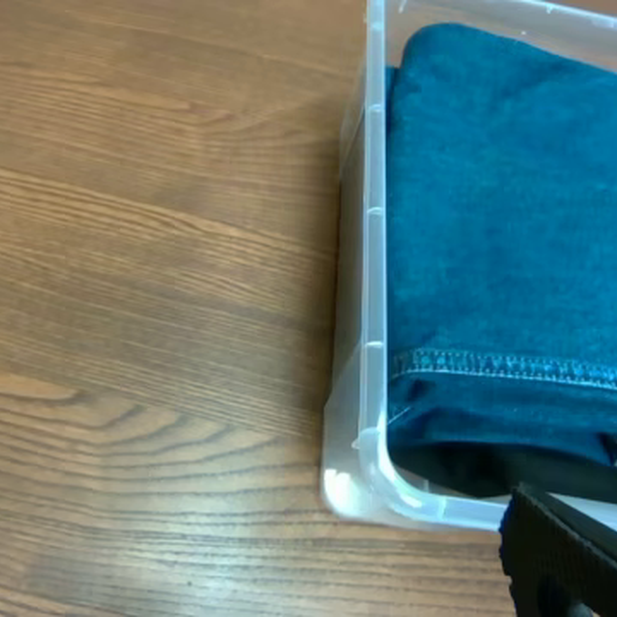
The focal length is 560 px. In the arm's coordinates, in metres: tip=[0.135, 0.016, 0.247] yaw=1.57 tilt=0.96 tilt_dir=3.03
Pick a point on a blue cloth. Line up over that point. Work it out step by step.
Blue cloth: at (575, 352)
Spot straight below the gripper: (158, 576)
Error right in the image ≈ 0.198 m
Error up in the image ≈ 0.099 m
Image right, in the arm's axes = (cos(yaw), sin(yaw)) = (cos(1.57), sin(1.57)) = (0.001, 1.000)
Image up, in the arm's axes = (-sin(yaw), cos(yaw)) = (-1.000, 0.001)
Move = error right * image right + error up * image up = 0.198 * (0.001, 1.000) + 0.099 * (-1.000, 0.001) = (-0.099, 0.198) m
Goal = tip + move = (0.135, 0.016) + (-0.099, 0.198) = (0.036, 0.214) m
Distance to move = sqrt((-0.099)^2 + 0.198^2) = 0.221 m
Lined up before the move (within 0.02 m)? 0.221 >= 0.02, so no
